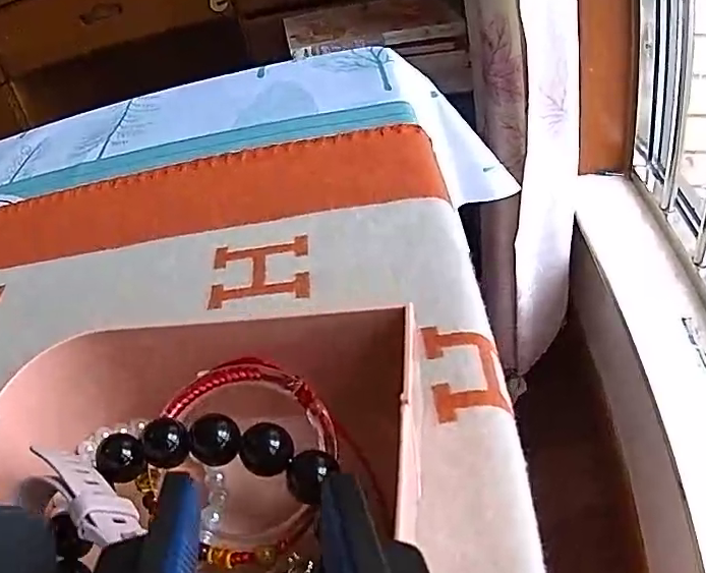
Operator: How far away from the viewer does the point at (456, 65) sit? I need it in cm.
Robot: About 81 cm
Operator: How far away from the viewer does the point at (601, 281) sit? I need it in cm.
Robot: About 77 cm
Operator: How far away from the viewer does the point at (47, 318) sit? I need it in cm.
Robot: About 28 cm
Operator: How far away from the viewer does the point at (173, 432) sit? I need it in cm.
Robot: About 17 cm
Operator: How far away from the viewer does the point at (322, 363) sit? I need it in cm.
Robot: About 19 cm
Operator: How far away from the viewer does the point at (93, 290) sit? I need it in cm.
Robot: About 29 cm
